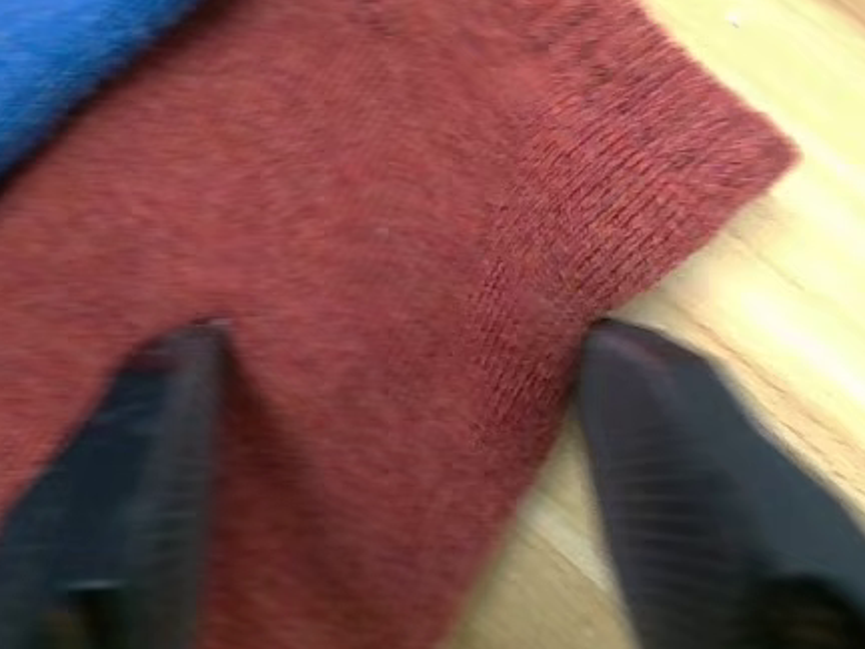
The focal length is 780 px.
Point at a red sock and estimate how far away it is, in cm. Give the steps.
Pixel: (425, 145)
Opposite edges: (20, 176), (497, 531)
Apparent size = √((497 - 20)² + (531 - 176)²) = 595 px
Actual size ≈ 7.6 cm
Distance = focal length · actual size / apparent size = 780 · 7.6 / 595 = 10.0 cm
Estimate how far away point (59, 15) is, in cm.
9.9
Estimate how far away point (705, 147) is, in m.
0.10
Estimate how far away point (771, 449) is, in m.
0.07
